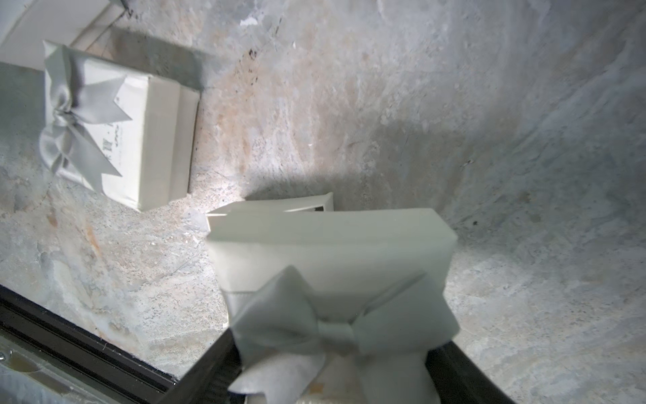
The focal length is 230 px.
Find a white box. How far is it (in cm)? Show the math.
Position in the image: (146, 145)
Opposite edges: (117, 201), (134, 70)
Size in the image = √((134 - 117)² + (201 - 70)²) = 132 px
Actual size ≈ 7.0 cm
Distance = focal length × actual size / size in the image = 230 × 7.0 / 132 = 12.2 cm
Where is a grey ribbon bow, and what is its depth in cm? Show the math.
Position in the image: (407, 322)
Opposite edges: (233, 334), (452, 338)
Size in the image = √((452 - 233)² + (338 - 334)²) = 219 px
Actual size ≈ 6.4 cm
Distance = focal length × actual size / size in the image = 230 × 6.4 / 219 = 6.7 cm
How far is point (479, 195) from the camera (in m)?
0.137
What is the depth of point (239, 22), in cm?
14.2
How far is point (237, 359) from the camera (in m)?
0.075
